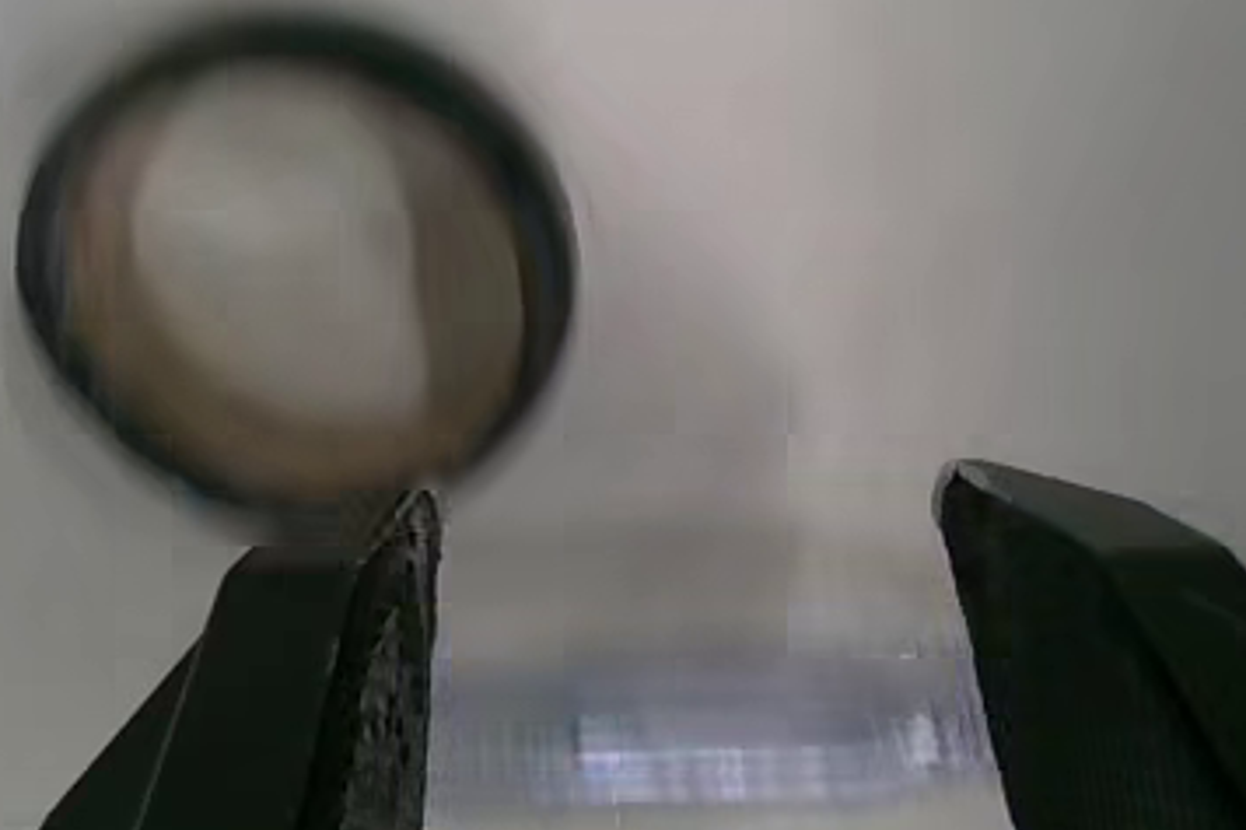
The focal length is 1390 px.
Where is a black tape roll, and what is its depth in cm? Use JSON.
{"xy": [68, 222], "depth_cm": 10.1}
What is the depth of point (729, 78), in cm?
9.7
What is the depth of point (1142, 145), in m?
0.097
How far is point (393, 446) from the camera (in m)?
0.108
